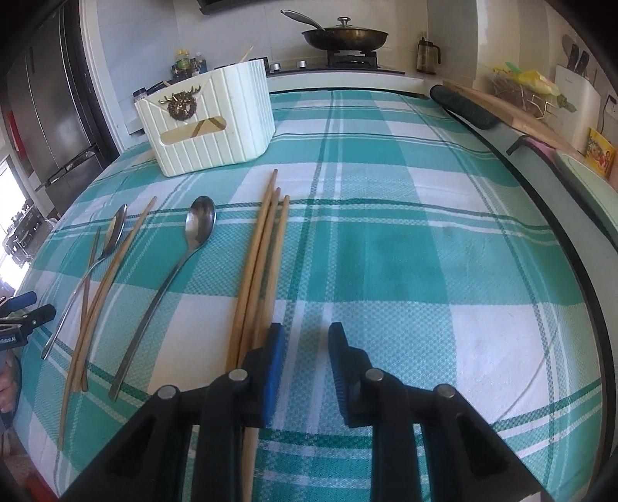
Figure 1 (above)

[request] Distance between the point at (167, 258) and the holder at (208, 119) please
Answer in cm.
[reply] Roughly 16.3 centimeters.
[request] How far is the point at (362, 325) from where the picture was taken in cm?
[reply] Maybe 12.5 centimeters.
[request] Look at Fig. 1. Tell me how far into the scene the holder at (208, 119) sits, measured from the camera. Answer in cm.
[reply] Its depth is about 21.4 centimeters.
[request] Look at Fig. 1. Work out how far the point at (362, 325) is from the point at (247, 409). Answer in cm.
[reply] Approximately 8.2 centimeters.
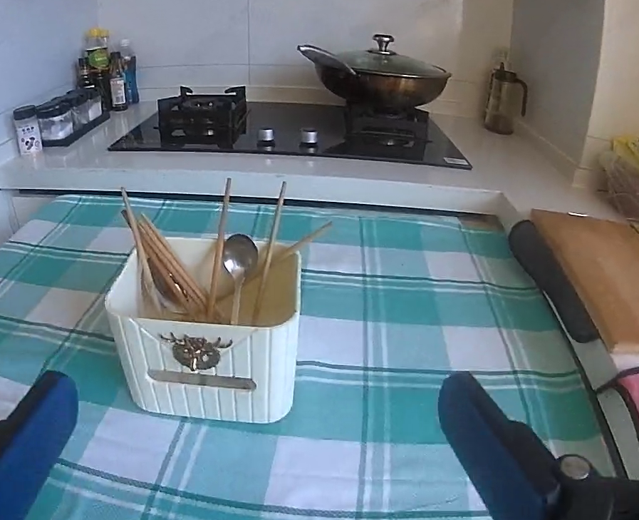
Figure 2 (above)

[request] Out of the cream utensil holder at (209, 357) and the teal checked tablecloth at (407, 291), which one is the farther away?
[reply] I'd go with the teal checked tablecloth.
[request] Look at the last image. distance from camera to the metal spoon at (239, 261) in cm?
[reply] Close to 42.1 centimeters.
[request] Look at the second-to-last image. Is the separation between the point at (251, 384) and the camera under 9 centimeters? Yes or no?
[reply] yes
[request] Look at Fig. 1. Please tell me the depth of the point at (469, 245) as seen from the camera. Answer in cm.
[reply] I'd say 15.0 centimeters.
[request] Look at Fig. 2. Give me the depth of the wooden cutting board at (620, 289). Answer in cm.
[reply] Looks like 47.1 centimeters.
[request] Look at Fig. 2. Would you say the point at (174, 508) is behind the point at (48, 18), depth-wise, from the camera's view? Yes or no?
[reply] no
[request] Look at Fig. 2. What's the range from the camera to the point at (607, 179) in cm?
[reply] Somewhere near 74.2 centimeters.
